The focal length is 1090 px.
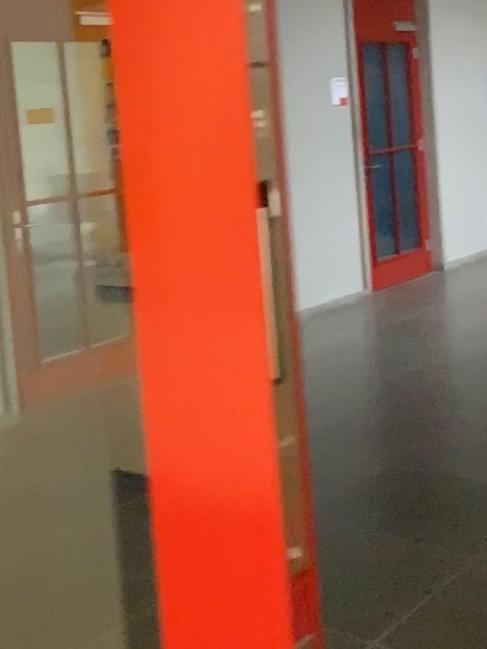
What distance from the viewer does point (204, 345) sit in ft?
1.89

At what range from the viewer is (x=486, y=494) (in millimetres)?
4196

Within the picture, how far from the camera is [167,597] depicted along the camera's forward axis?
623 millimetres

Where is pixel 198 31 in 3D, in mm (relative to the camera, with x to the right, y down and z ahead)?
(-22, -148, 539)

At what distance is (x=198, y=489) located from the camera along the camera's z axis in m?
0.59

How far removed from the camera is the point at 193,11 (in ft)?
1.76

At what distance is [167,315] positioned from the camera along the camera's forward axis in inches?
23.3

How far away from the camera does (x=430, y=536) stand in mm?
3852

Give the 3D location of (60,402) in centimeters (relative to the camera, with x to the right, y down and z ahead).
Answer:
(-25, 11, 151)

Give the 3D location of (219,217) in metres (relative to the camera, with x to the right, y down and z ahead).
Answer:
(-0.01, -0.05, 0.55)

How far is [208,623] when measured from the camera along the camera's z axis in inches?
23.9

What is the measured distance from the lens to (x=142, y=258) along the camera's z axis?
60 centimetres
